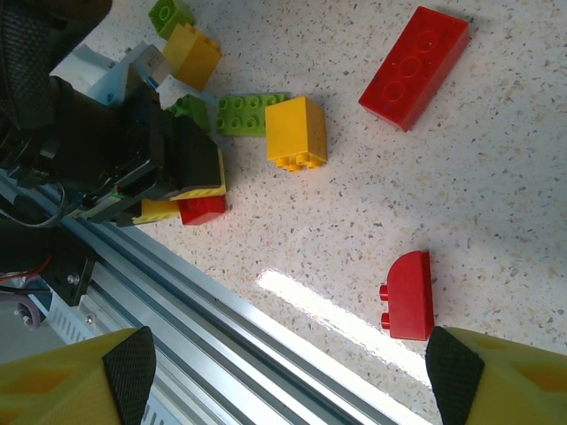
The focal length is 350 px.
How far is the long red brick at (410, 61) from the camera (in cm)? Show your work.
Real size ≈ 3.7 cm
Edge pixels: (391, 49), (443, 82)
Size in the image = sqrt((443 - 391)^2 + (82 - 49)^2) = 62 px
Distance = focal length * real size / size in the image = 350 * 3.7 / 62 = 20.9 cm
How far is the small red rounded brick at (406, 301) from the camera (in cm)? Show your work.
Real size ≈ 4.6 cm
Edge pixels: (404, 254), (408, 339)
Size in the image = sqrt((408 - 404)^2 + (339 - 254)^2) = 85 px
Distance = focal length * real size / size in the image = 350 * 4.6 / 85 = 18.9 cm
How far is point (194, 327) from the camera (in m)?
0.306
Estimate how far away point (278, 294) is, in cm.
26.2
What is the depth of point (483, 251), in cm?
19.6
